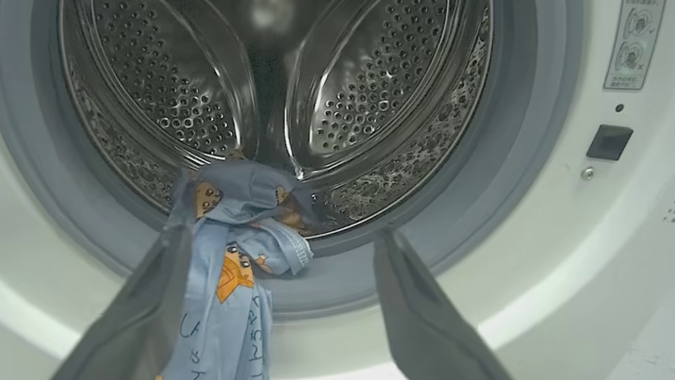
(1) How much depth separates point column 645, row 294 from point column 148, row 123 in centimeters?
Solution: 18.1 cm
(2) Checking: how far is the steel drum at column 279, row 50 from my camera right now in centimeters?
Solution: 52.9 cm
(3) How far does the camera sit from point column 529, row 46 in centimeters?
Solution: 25.5 cm
(4) From the camera, how far is point column 491, row 233 in centimeters?
Solution: 31.6 cm
(5) Point column 94, row 217 to the steel drum at column 279, row 50, how far in centimeters?
Solution: 32.6 cm
(6) Estimate the distance from the camera to point column 94, row 217. (Unit: centimeters)
Solution: 26.7 cm
